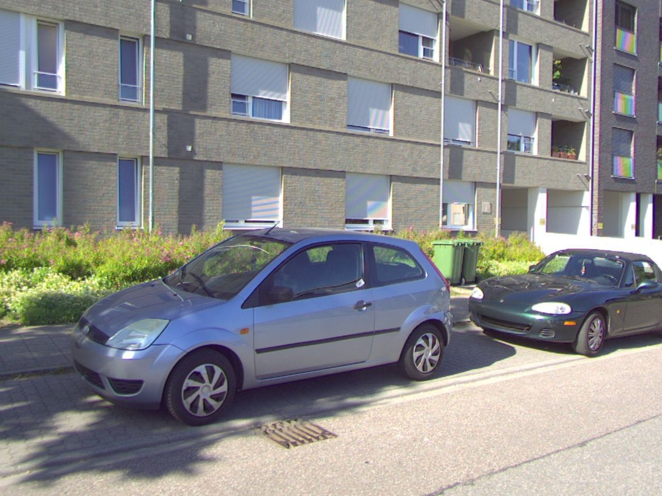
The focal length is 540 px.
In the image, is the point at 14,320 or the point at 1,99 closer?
the point at 14,320

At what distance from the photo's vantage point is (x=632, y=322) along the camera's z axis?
26.4 feet

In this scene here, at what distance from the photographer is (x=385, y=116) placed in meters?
19.2

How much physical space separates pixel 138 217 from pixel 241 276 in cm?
1039

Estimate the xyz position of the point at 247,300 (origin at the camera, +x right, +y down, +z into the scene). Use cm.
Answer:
(-69, 41, 440)

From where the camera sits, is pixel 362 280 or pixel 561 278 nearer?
pixel 362 280

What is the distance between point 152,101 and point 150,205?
2.65 m

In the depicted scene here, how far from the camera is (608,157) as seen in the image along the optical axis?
27602mm

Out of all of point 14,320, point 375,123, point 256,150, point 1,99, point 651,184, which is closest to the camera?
point 14,320

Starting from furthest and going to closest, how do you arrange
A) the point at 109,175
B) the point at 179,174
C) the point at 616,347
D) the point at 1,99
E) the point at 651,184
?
the point at 651,184 → the point at 179,174 → the point at 109,175 → the point at 1,99 → the point at 616,347

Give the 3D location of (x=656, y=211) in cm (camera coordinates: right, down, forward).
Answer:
(1736, -197, 3157)

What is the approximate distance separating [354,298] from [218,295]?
4.49ft

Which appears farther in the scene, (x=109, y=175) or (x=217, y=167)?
(x=217, y=167)

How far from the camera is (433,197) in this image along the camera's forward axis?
67.9 feet

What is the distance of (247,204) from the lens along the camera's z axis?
52.5 feet

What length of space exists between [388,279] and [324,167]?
12.4 metres

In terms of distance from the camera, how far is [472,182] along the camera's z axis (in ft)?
72.6

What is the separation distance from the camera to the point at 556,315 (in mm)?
6945

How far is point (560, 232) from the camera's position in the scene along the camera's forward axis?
78.9 ft

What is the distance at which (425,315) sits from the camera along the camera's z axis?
5952 millimetres

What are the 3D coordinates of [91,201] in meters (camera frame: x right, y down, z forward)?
(-6.02, -1.11, 13.00)

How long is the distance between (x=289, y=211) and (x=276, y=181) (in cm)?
99

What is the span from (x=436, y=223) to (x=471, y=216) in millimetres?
3724
